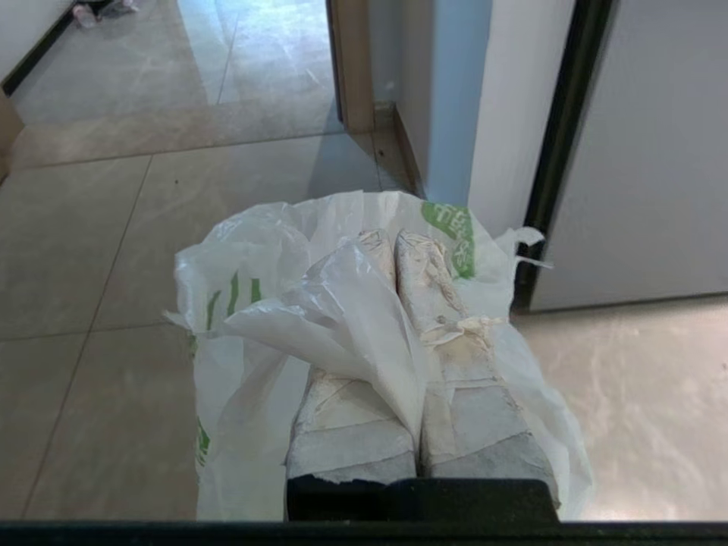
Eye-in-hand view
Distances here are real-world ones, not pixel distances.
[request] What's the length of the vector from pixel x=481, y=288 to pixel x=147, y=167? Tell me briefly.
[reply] It comes to 127.7 centimetres.
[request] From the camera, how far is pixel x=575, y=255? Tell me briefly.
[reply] About 78.0 centimetres.
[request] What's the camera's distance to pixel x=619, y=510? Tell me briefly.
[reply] I'd estimate 68.0 centimetres.
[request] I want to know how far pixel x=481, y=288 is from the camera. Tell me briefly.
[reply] Depth: 23.8 centimetres.
